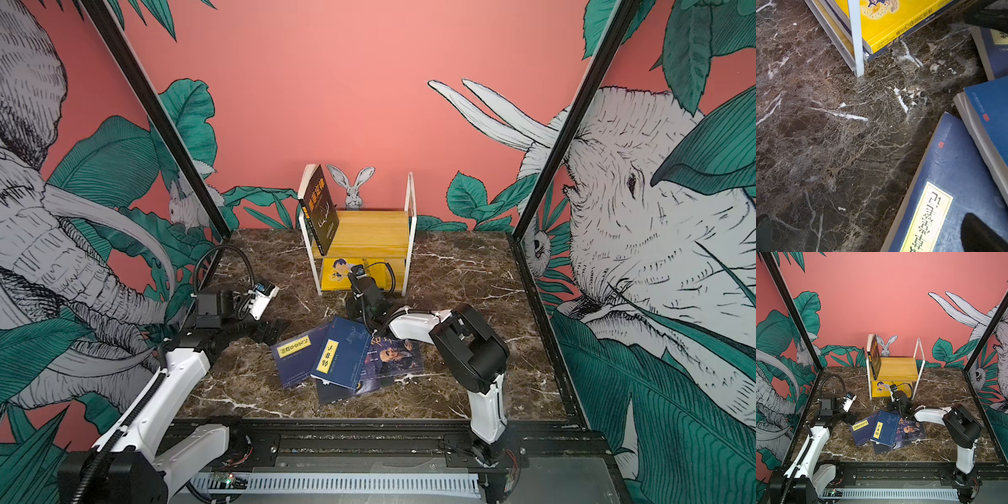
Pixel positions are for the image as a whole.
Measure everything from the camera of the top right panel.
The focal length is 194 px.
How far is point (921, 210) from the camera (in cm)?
19.7
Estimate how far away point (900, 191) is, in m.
0.230
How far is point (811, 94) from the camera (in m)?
0.286
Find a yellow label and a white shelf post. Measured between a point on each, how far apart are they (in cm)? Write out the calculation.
Yellow label: at (922, 233), depth ~ 19.2 cm
White shelf post: at (854, 7), depth ~ 18.2 cm
Difference across the image ~ 21.6 cm
Depth difference = 19.2 - 18.2 = 1.0 cm
Straight-line distance = sqrt(difference across the image**2 + depth difference**2) = sqrt(21.6**2 + 1.0**2) = 21.6 cm
